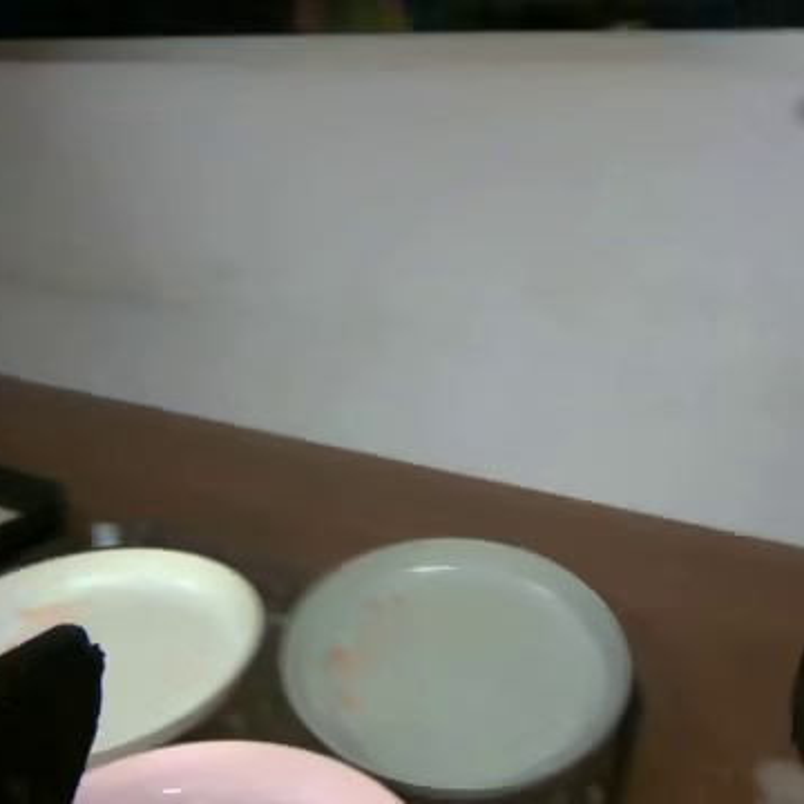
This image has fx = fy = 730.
Distance from the claw tips to the blue-green plate seen at (454, 666) is estimated at thirty-five centimetres.
